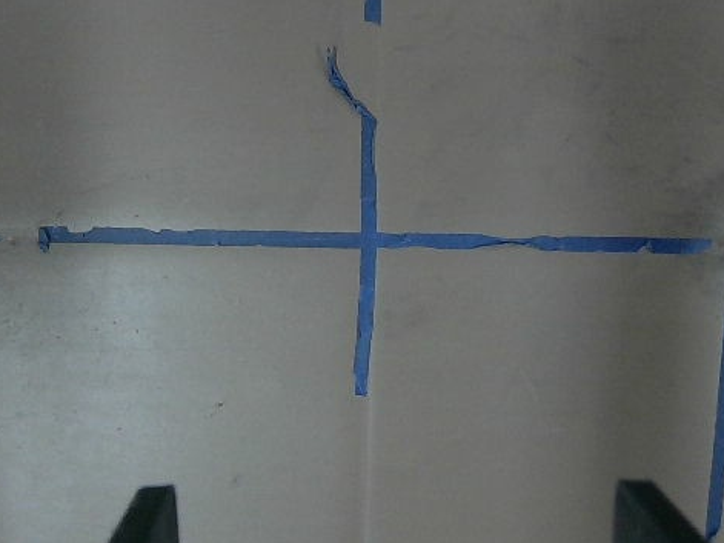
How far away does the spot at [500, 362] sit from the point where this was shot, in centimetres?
around 46.6 centimetres
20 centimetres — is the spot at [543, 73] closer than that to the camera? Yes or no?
no
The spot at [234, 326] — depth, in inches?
around 18.0 inches
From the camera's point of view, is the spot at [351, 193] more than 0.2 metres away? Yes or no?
yes
